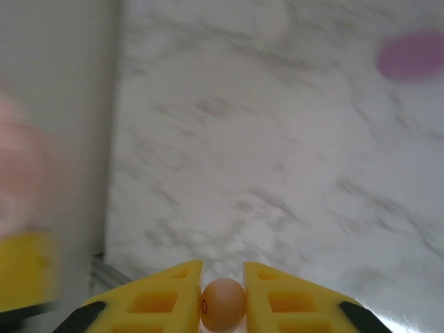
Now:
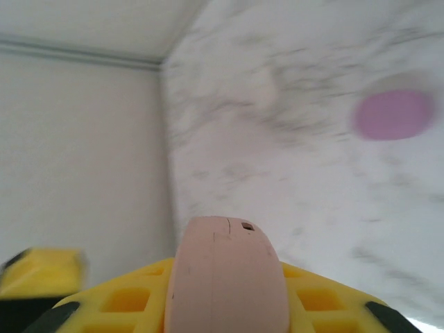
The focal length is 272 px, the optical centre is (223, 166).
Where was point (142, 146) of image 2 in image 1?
[84, 68]
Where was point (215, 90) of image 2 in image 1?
[201, 16]
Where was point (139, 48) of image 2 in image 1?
out of view
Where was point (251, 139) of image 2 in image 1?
[241, 73]
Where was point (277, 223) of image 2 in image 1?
[257, 159]
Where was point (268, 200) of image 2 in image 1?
[250, 136]
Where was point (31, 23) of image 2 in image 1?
out of view
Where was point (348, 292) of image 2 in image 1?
on the gripper
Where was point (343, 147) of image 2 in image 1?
[351, 85]
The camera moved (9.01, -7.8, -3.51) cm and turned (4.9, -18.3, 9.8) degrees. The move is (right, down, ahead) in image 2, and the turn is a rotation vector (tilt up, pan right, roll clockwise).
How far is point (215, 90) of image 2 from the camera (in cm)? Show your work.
In image 1: (201, 16)
Lens distortion: small
Without the rotation = (201, 16) rotated by (-4.9, 18.3, -9.8) degrees = (265, 42)
Shift in x = 265 - 215 = 50 px
Pixels from centre = 265 - 223 = 42 px
Depth = (focal length * move right - pixels from centre * move ahead) / shift = (272 * 9.01 - 42 * (-3.51)) / 50 = (2450.72 - (-147.42)) / 50 = 2598.14 / 50 = 52.0 cm
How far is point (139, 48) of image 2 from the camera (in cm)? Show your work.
In image 1: out of view, so can't triangulate
Depth: about 75.1 cm
